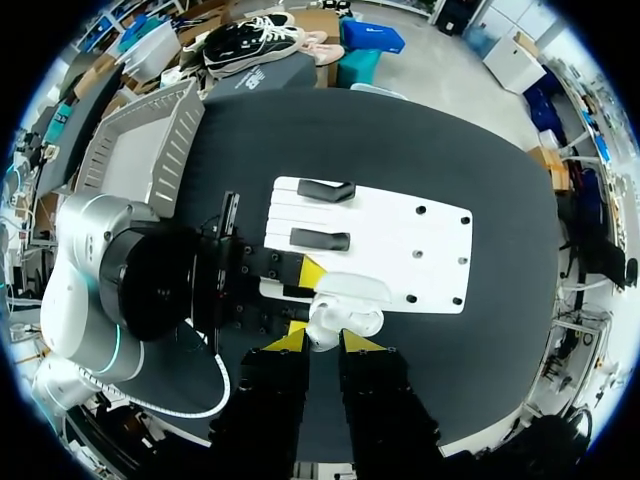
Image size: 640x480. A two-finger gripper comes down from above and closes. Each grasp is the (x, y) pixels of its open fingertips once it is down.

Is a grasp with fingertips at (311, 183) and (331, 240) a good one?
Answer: No

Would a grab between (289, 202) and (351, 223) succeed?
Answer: No

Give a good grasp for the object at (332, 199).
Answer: [[323, 210], [327, 179]]

